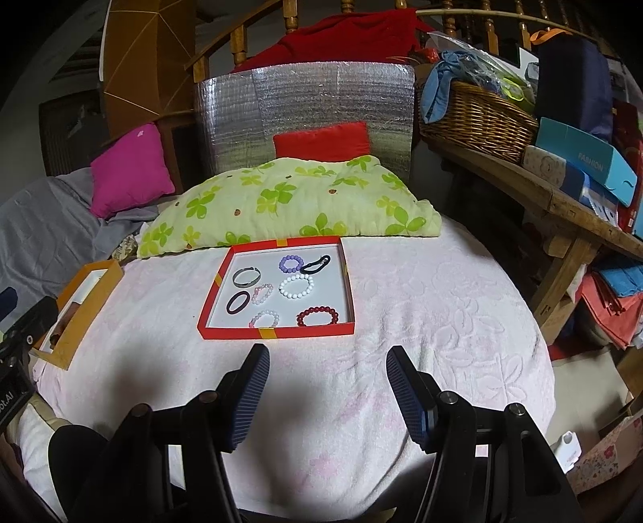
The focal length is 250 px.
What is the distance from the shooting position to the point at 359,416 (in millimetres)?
292

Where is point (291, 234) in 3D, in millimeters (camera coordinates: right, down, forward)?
(-86, -124, 608)

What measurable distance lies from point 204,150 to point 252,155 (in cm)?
26.1

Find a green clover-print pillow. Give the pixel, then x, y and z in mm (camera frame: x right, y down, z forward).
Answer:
(289,205), at (-91, -199, 604)

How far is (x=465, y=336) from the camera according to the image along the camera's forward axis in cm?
37.8

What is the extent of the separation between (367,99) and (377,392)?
1.073 meters

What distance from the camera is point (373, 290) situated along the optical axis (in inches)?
18.69

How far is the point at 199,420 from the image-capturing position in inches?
2.48

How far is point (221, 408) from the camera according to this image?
71 millimetres

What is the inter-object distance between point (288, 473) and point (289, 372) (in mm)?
150

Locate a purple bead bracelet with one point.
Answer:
[290,262]

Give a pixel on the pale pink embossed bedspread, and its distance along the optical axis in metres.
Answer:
(442, 322), 0.407 metres

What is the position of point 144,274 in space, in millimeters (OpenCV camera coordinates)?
(-510, -27, 560)

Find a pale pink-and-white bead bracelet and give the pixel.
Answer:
[264,319]

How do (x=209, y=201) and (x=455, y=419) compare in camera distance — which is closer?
(x=455, y=419)

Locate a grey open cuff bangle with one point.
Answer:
(246, 276)

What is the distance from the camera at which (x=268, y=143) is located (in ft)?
3.254

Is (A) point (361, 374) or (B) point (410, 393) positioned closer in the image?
(B) point (410, 393)

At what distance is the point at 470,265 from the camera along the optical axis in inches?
21.10

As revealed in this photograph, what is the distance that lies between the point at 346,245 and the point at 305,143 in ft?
2.039

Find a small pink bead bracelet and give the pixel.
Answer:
[261, 293]

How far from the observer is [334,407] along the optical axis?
30.2 cm
